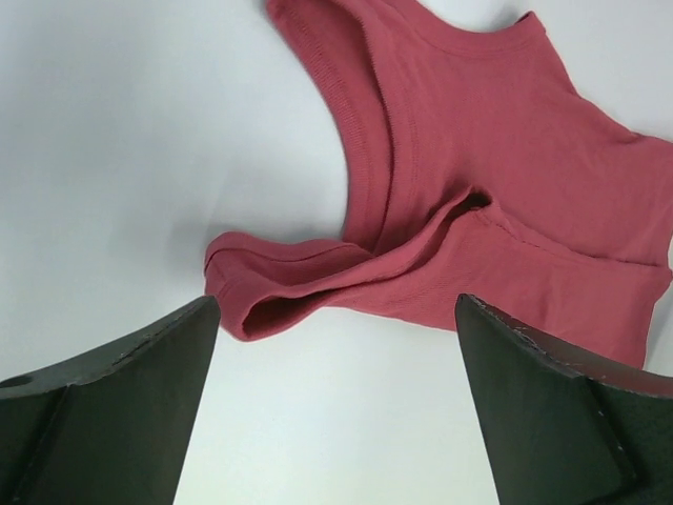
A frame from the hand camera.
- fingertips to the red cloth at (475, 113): 22 cm
